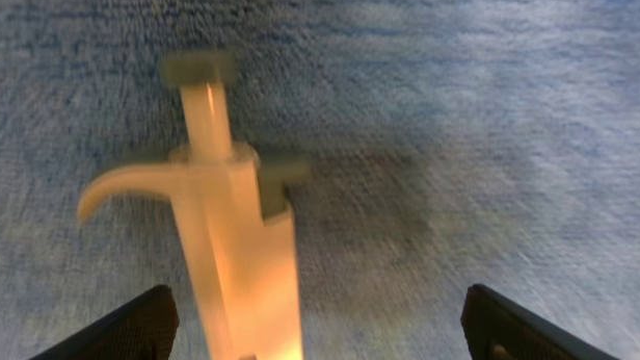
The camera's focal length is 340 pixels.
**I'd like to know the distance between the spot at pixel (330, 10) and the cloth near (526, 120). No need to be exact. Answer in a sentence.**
My estimate is 66 mm.

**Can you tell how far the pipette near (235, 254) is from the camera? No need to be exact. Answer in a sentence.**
It's about 95 mm away.

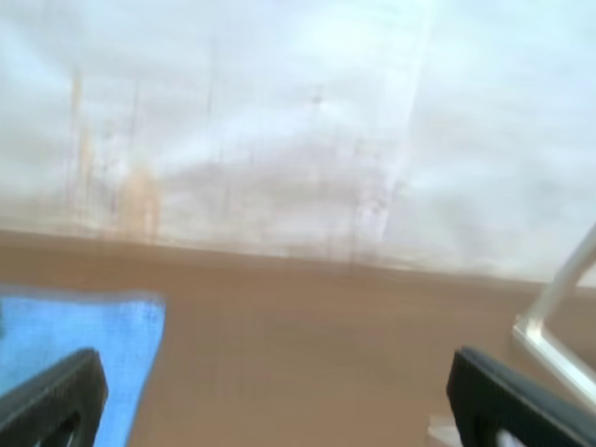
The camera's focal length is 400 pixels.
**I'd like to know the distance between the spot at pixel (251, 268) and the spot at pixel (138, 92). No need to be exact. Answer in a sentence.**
My estimate is 300 mm.

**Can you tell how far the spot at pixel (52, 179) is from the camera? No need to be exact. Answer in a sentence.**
It's about 566 mm away.

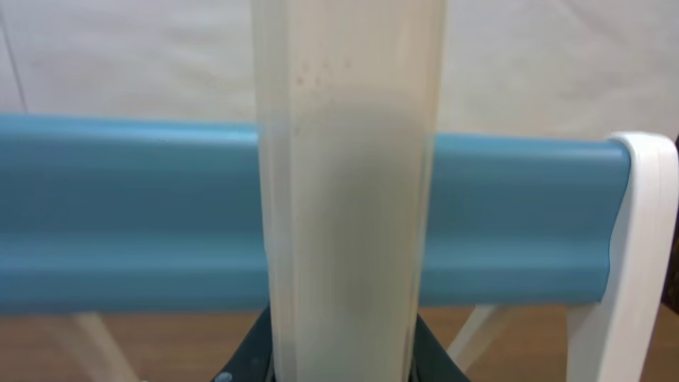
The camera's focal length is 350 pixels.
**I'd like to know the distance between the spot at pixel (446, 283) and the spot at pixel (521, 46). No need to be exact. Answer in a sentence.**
My estimate is 370 mm.

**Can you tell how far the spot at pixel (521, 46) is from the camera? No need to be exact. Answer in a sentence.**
It's about 400 mm away.

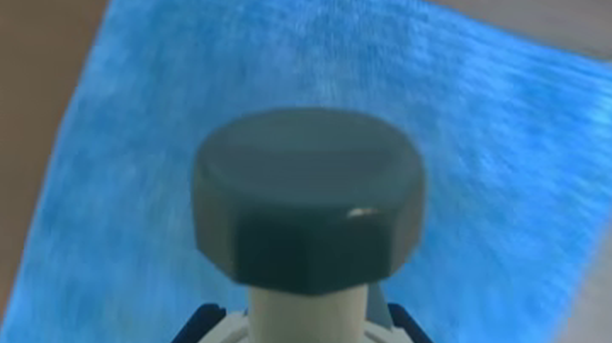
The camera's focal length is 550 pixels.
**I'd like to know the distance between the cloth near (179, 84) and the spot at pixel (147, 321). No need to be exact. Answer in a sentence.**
My estimate is 137 mm.

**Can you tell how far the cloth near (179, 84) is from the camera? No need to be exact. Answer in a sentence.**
It's about 300 mm away.

